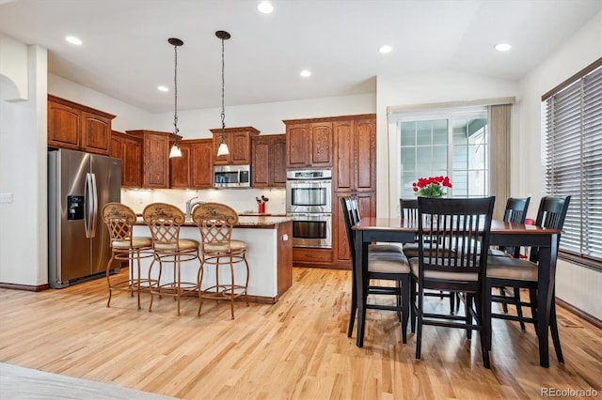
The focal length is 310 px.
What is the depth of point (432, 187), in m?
2.66
